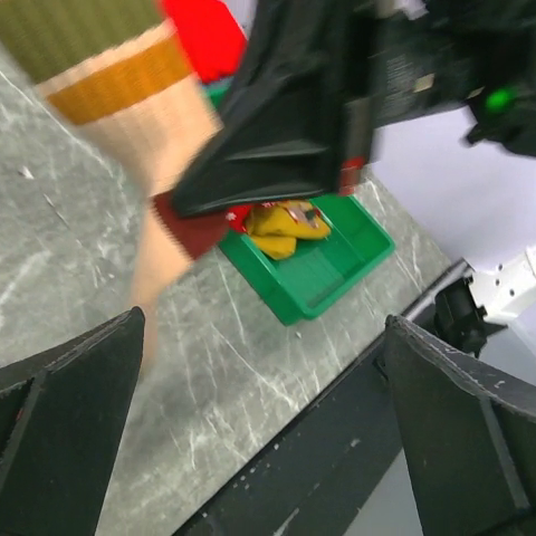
**Question:** Give me the depth of the fabric located at (x=105, y=60). (Unit: inches) Round it.
**Answer:** 6 inches

**Question:** Is the fabric located at (x=105, y=60) on the gripper's line, within 1 inch? Reply YES or NO.
**Answer:** NO

